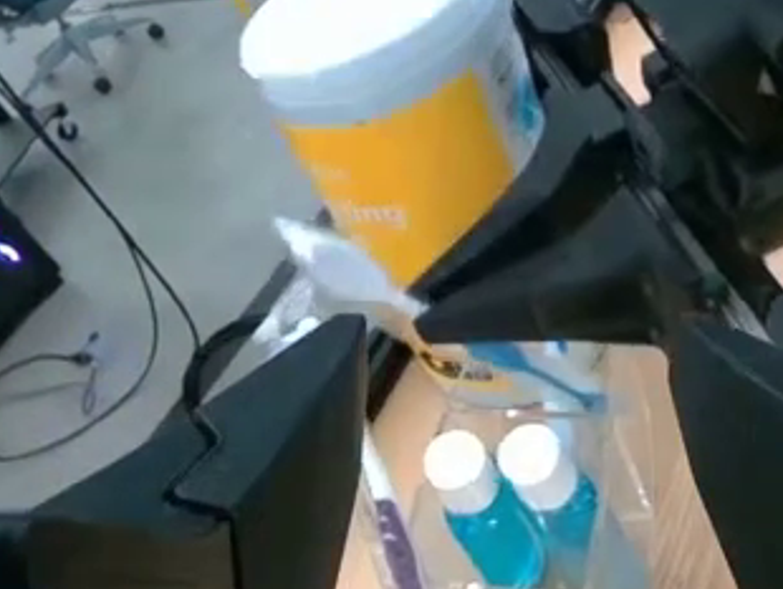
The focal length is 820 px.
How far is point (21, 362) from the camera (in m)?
2.129
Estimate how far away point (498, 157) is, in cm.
32.1
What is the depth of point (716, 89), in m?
0.197
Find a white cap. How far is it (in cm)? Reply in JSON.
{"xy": [458, 463], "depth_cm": 28.2}
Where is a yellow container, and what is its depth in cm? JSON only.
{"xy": [385, 59], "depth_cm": 28.7}
